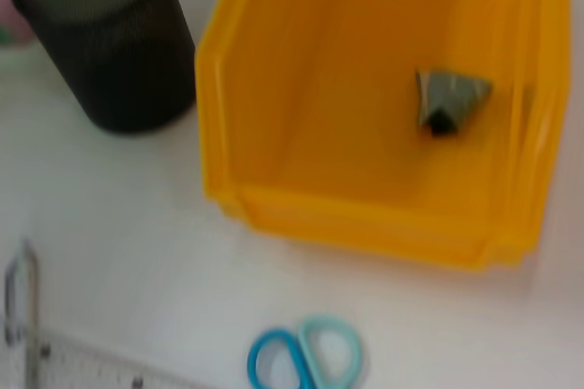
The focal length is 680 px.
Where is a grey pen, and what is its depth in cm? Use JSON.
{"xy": [20, 277], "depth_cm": 36.4}
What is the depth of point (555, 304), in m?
0.31
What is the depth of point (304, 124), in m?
0.40
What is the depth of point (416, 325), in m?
0.32
